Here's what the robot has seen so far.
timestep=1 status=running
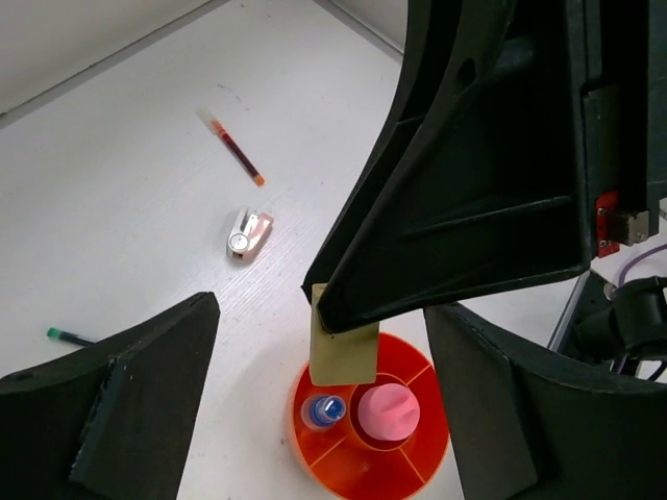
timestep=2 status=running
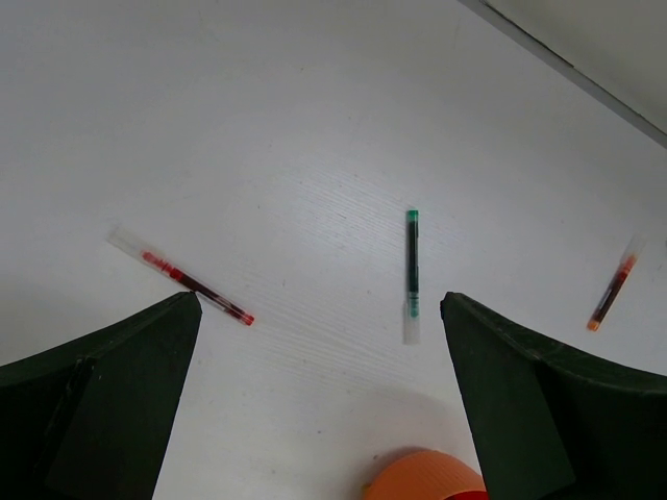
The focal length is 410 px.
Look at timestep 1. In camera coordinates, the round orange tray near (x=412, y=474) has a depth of 354 mm.
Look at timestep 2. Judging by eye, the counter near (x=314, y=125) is 398 mm from the camera.
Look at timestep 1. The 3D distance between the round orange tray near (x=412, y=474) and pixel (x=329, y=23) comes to 684 mm.
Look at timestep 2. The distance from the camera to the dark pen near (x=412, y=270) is 429 mm.
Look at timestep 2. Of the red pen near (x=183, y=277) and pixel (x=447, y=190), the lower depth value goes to the red pen near (x=183, y=277).
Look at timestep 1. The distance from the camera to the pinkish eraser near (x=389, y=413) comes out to 303 mm.
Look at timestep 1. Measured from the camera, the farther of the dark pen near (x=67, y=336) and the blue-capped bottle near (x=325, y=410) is the dark pen.
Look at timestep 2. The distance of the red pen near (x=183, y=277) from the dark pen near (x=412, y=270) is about 225 mm.
